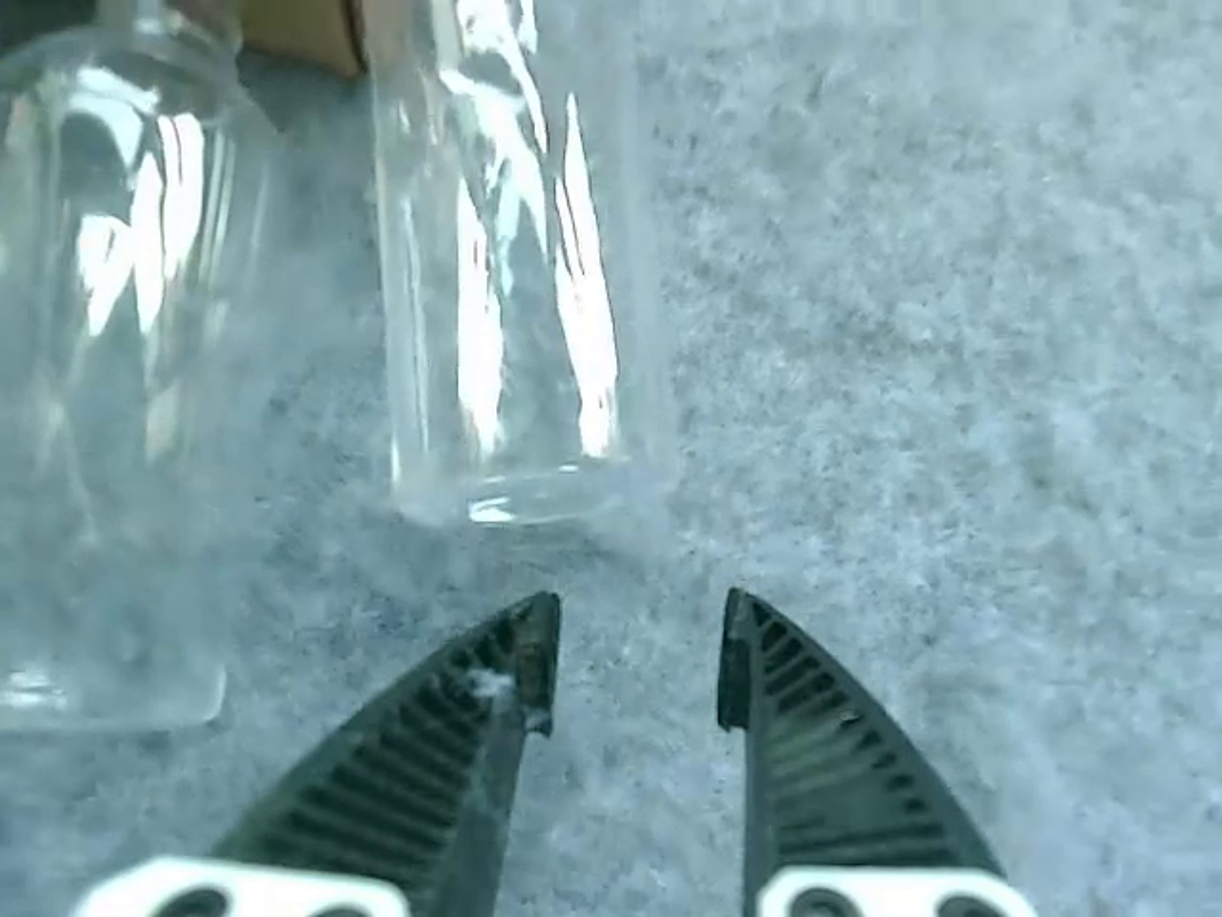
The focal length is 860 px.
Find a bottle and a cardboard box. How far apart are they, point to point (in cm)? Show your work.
Bottle: pixel (531, 409), depth ≈ 15.0 cm
Cardboard box: pixel (319, 33), depth ≈ 14.1 cm
Offset across the image ≈ 6.9 cm
Depth offset = 15.0 - 14.1 = 0.9 cm
Distance = √(offset across the image² + depth offset²) = √(6.9² + 0.9²) = 7.0 cm
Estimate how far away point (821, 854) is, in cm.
8.1
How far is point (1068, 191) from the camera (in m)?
0.17
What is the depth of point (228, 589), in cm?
13.7
